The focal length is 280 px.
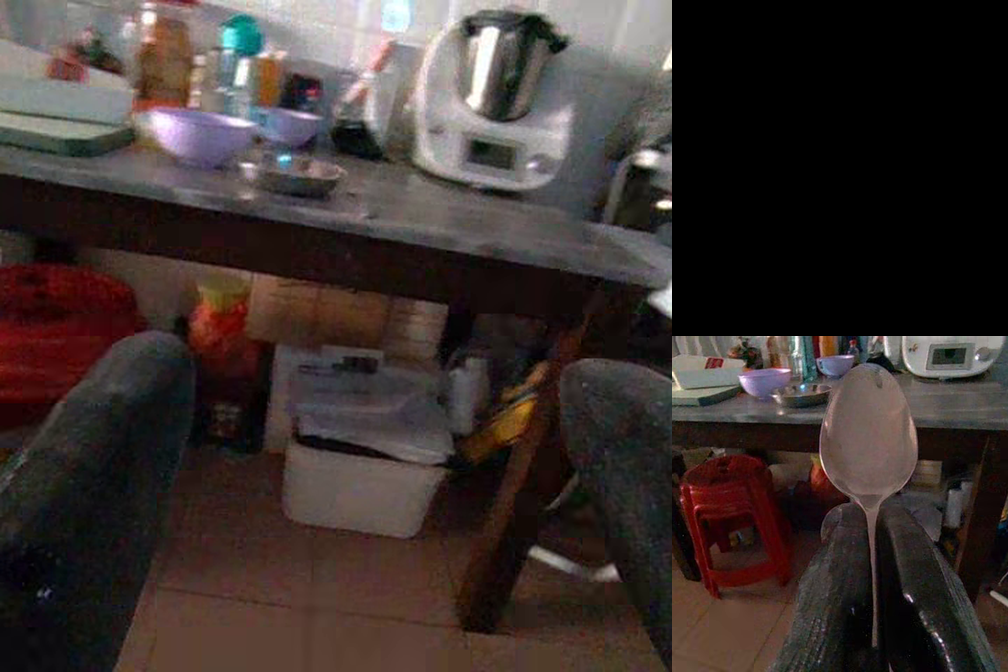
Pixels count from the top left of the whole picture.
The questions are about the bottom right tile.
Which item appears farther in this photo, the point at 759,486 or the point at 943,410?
the point at 759,486

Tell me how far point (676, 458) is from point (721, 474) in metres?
0.307

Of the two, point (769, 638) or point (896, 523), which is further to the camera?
point (769, 638)

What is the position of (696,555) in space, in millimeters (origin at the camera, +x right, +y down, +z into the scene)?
(-512, 181, 1015)

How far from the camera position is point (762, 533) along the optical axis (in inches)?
40.06

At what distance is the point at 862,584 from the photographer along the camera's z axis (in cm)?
6.0

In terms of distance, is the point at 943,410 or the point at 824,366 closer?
the point at 943,410

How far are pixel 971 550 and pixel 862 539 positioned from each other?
26.23 inches

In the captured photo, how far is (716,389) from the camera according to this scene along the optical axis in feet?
2.647

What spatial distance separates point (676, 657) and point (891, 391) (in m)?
1.091

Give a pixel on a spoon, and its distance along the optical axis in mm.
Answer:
(868, 441), 111 mm

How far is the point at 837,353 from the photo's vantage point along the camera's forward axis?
107.6cm

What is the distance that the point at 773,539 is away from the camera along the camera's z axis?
104.5 centimetres

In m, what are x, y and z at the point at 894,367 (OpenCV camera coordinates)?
(0.197, -0.498, 1.017)

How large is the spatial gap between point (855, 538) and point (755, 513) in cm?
94.9

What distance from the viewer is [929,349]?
31.74 inches

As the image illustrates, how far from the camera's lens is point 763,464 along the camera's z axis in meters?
1.006

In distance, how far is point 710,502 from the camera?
0.912 m
